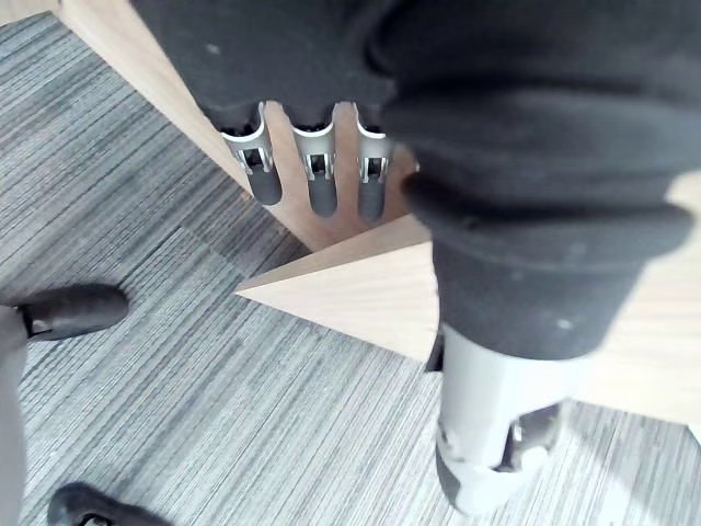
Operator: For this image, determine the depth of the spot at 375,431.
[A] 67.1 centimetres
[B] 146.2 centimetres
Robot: [A]
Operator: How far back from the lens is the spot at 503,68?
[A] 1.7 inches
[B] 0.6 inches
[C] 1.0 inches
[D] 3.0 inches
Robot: [A]
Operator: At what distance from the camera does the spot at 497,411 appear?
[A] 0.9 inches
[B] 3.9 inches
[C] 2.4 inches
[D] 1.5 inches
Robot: [C]
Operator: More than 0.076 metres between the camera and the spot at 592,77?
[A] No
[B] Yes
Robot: [A]
